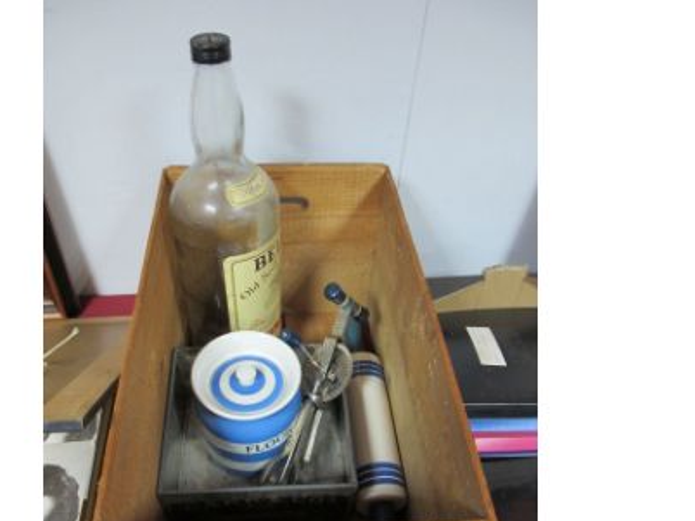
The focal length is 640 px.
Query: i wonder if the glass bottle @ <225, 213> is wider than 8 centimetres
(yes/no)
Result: yes
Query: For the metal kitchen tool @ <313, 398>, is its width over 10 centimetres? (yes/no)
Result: no
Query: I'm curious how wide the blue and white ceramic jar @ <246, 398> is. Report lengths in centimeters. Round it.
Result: approximately 10 centimetres
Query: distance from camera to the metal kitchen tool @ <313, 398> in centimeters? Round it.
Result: approximately 69 centimetres
